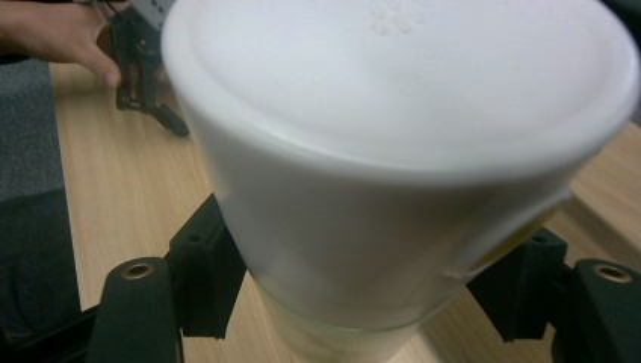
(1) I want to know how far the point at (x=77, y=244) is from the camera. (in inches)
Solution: About 10.8 inches from the camera.
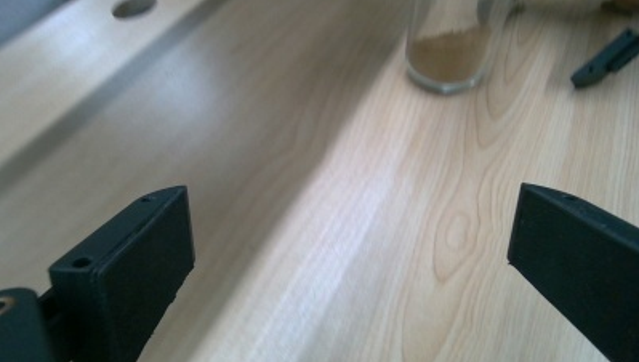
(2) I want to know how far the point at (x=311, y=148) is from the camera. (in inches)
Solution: About 8.6 inches from the camera.
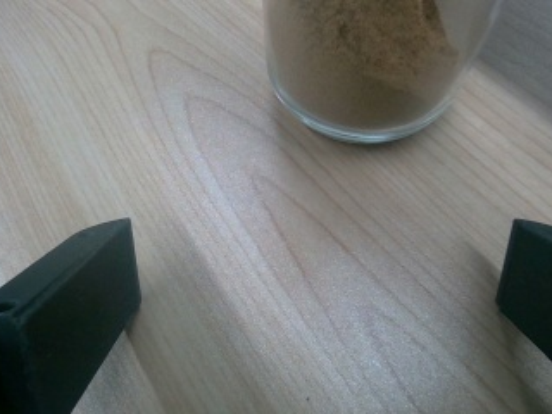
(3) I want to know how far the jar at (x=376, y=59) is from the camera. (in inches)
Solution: About 3.5 inches from the camera.
